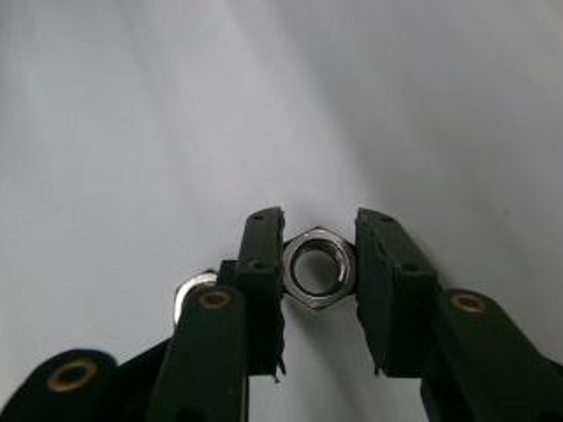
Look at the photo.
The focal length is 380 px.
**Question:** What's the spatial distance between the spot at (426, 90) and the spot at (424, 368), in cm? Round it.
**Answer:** Approx. 10 centimetres.

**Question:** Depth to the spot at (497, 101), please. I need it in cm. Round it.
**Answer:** Approx. 14 centimetres.

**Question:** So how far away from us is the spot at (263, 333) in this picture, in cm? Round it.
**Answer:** Approx. 7 centimetres.

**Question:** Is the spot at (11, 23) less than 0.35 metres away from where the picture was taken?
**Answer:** Yes.

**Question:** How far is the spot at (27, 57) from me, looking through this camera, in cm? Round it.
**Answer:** Approx. 16 centimetres.

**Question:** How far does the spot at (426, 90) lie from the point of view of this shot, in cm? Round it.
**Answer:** Approx. 14 centimetres.

